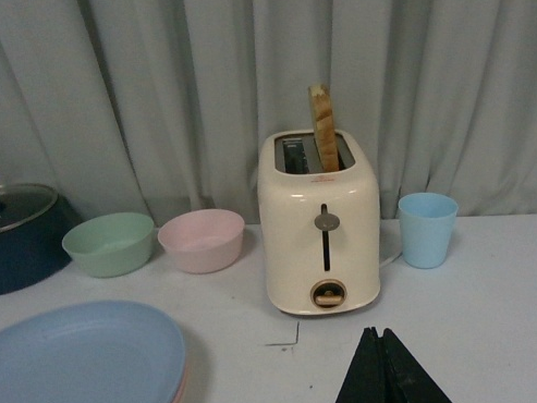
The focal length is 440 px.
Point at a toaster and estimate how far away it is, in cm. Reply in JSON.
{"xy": [318, 215], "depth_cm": 42.7}
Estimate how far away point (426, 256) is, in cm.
57.2
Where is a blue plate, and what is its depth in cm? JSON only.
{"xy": [76, 381], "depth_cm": 42.0}
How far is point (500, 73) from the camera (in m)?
0.569
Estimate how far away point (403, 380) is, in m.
0.079
